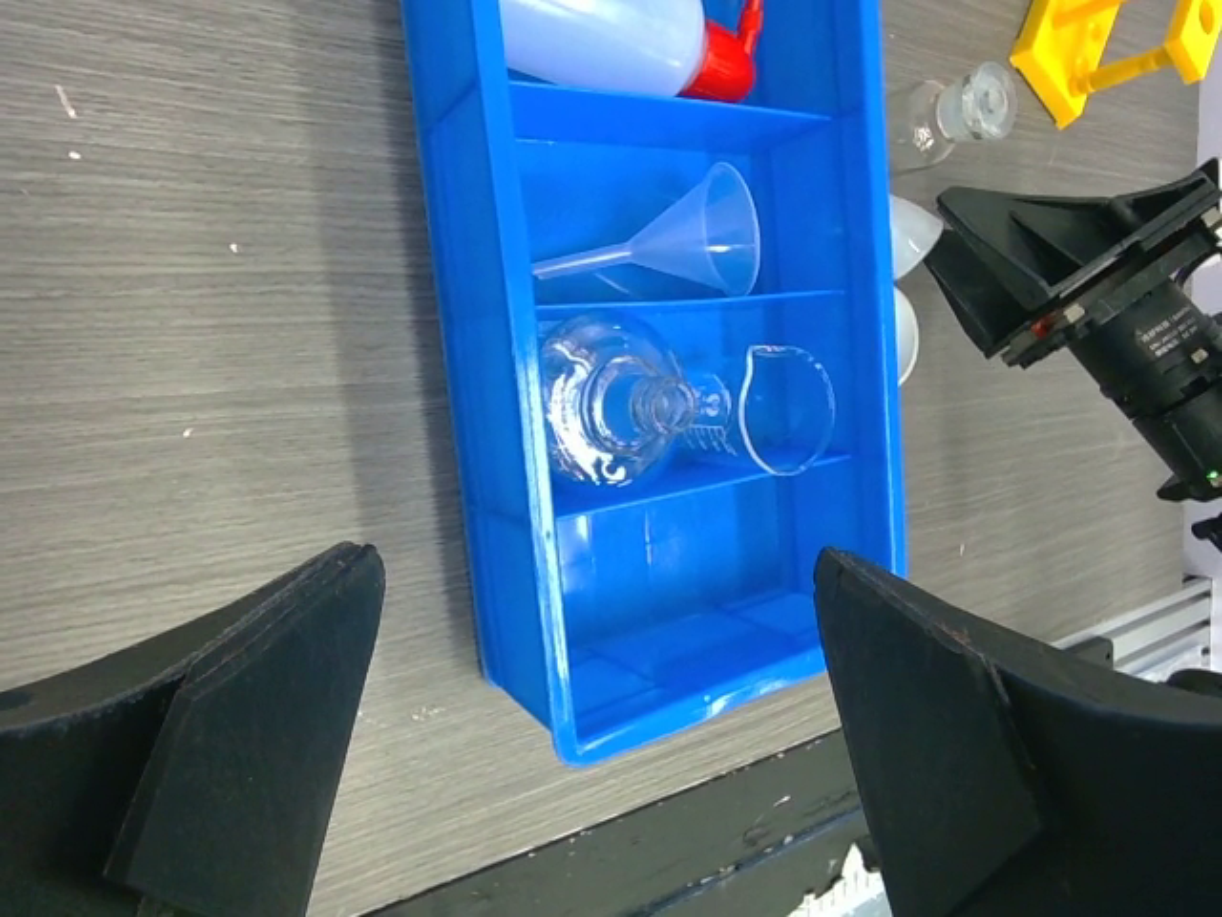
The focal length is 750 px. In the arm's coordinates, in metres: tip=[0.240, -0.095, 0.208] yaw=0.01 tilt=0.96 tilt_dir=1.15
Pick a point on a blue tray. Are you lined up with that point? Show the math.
Blue tray: pixel (642, 610)
Spot straight below the gripper: (364, 490)
Gap right in the picture ~ 0.138 m
Gap up in the picture ~ -0.066 m
Picture right, in the arm's axes = (cos(yaw), sin(yaw)) = (cos(0.01), sin(0.01)) = (1.000, 0.010)
Picture up, in the arm's axes = (-sin(yaw), cos(yaw)) = (-0.010, 1.000)
Move = gap right * picture right + gap up * picture up = 0.138 * (1.000, 0.010) + (-0.066) * (-0.010, 1.000) = (0.139, -0.065) m
New position = tip + move = (0.240, -0.095) + (0.139, -0.065) = (0.379, -0.160) m
Distance to move = sqrt(0.139**2 + (-0.065)**2) = 0.153 m
Lined up (within 0.02 m)? 0.153 >= 0.02, so no
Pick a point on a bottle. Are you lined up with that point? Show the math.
Bottle: pixel (930, 115)
Spot straight below the gripper: (364, 490)
Gap right in the picture ~ 0.276 m
Gap up in the picture ~ 0.193 m
Picture right, in the arm's axes = (cos(yaw), sin(yaw)) = (cos(0.01), sin(0.01)) = (1.000, 0.010)
Picture up, in the arm's axes = (-sin(yaw), cos(yaw)) = (-0.010, 1.000)
Move = gap right * picture right + gap up * picture up = 0.276 * (1.000, 0.010) + 0.193 * (-0.010, 1.000) = (0.274, 0.196) m
New position = tip + move = (0.240, -0.095) + (0.274, 0.196) = (0.514, 0.101) m
Distance to move = sqrt(0.274**2 + 0.196**2) = 0.337 m
Lined up (within 0.02 m)? 0.337 >= 0.02, so no
